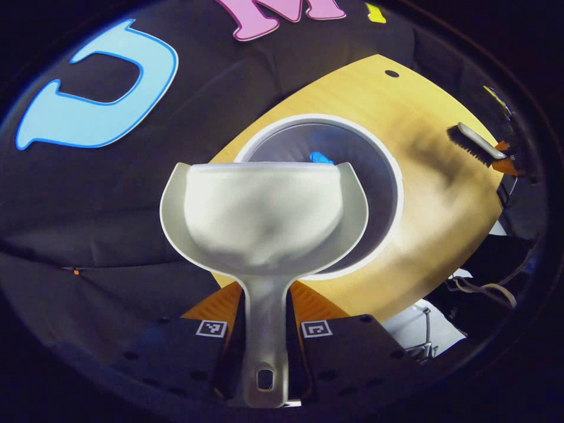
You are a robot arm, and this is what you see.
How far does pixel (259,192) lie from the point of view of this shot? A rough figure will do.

6 inches

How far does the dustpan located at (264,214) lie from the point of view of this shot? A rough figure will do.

6 inches

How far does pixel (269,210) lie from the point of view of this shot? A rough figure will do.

6 inches

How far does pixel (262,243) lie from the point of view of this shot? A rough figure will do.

6 inches

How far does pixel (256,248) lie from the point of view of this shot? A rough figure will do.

6 inches

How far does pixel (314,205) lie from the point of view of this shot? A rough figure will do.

6 inches

